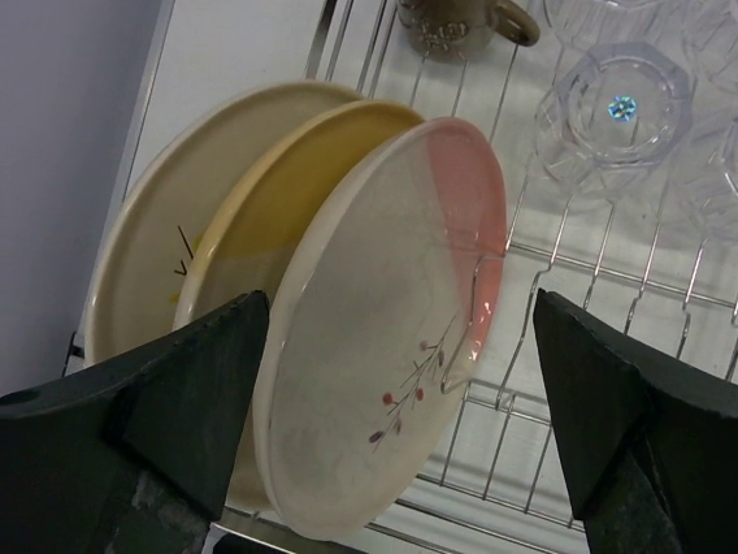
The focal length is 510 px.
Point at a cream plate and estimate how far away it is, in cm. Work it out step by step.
Location: (179, 190)
Edge pixels: (84, 340), (294, 83)
Size in pixels = √((294 − 84)² + (340 − 83)²) = 332 px
Real size ≈ 12.8 cm
Depth = focal length × real size / size in pixels = 510 × 12.8 / 332 = 19.7 cm
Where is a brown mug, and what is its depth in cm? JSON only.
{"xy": [451, 4], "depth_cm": 26.9}
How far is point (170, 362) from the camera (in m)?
0.094
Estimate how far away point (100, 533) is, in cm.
7.4
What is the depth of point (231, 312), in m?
0.125
